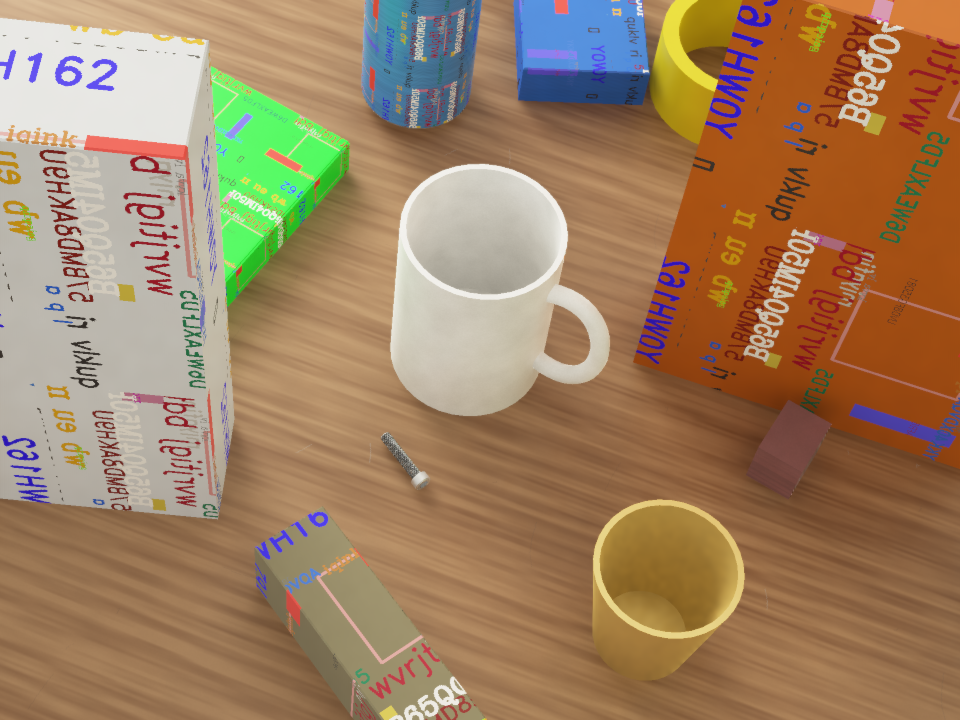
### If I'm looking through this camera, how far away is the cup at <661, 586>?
approx. 34.0 in

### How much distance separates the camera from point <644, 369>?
approx. 37.3 in

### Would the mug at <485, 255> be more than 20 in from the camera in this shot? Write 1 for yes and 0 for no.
1

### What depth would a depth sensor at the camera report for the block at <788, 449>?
approx. 35.1 in

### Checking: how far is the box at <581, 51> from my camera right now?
approx. 40.6 in

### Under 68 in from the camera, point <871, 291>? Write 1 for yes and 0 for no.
1

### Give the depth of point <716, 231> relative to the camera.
approx. 32.9 in

